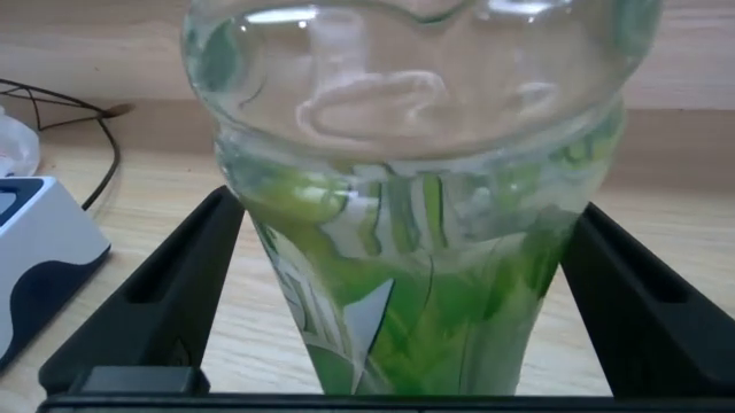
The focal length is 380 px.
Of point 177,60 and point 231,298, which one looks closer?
point 231,298

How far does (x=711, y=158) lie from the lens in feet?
0.936

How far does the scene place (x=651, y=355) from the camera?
0.239ft

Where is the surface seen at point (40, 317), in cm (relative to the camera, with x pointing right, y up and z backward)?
(-19.9, -6.9, -22.8)

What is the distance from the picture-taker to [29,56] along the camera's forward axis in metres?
0.547

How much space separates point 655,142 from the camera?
1.011 ft

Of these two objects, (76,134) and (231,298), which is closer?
(231,298)

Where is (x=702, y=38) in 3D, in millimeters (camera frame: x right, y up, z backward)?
(270, 134, -301)

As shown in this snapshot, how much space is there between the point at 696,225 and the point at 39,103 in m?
0.814

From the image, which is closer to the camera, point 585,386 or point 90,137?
point 585,386

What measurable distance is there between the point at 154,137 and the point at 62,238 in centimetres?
23.0

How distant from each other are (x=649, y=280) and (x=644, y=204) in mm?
218

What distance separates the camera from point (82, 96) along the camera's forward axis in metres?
0.570

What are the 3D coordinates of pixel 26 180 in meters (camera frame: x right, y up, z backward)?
(-0.218, 0.016, -0.241)

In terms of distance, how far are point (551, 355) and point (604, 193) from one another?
14.4 centimetres

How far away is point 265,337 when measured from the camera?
0.689 feet

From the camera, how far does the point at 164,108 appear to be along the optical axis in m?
0.507

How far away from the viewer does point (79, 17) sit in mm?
480

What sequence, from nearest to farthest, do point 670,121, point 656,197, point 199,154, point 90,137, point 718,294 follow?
1. point 718,294
2. point 656,197
3. point 670,121
4. point 199,154
5. point 90,137

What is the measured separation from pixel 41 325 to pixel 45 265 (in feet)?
0.120

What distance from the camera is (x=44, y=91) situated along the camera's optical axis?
1.932 ft

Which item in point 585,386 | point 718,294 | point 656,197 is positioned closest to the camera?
point 585,386

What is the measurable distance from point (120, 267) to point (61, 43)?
43.7 cm
